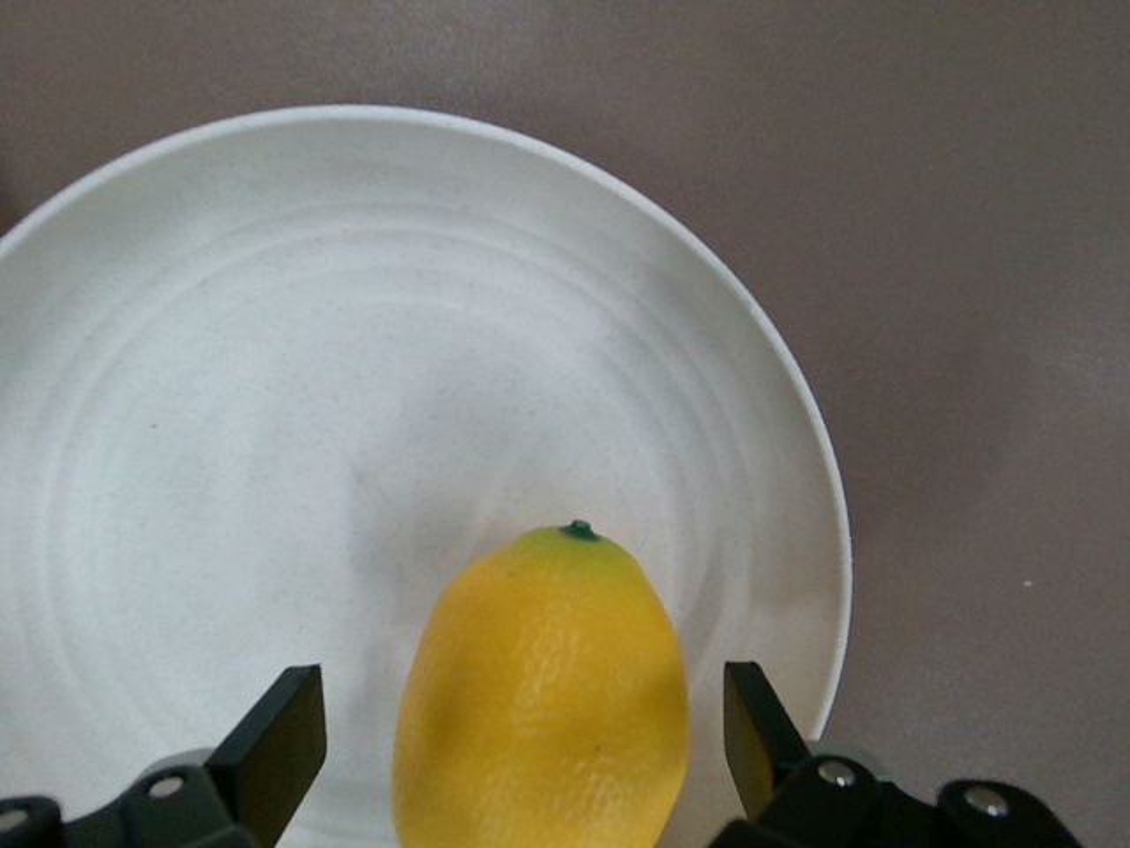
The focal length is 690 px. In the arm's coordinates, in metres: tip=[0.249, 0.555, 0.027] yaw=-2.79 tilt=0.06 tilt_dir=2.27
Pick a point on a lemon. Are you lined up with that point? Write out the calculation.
Lemon: at (542, 732)
Spot straight below the gripper: (524, 675)
Error right in the picture ≈ 0.004 m
Error up in the picture ≈ 0.012 m (measured in the arm's xy plane; from this camera angle, the point appears below the landing spot)
Picture right, in the arm's axes = (cos(yaw), sin(yaw)) = (cos(-2.79), sin(-2.79)) = (-0.939, -0.344)
Picture up, in the arm's axes = (-sin(yaw), cos(yaw)) = (0.344, -0.939)
Move = error right × picture right + error up × picture up = 0.004 × (-0.939, -0.344) + 0.012 × (0.344, -0.939) = (0.000, -0.013) m
New position = tip + move = (0.249, 0.555) + (0.000, -0.013) = (0.249, 0.542) m
Length of the move = √(0.000² + (-0.013)²) = 0.013 m
Lined up (within 0.02 m)? 0.013 < 0.02, so yes
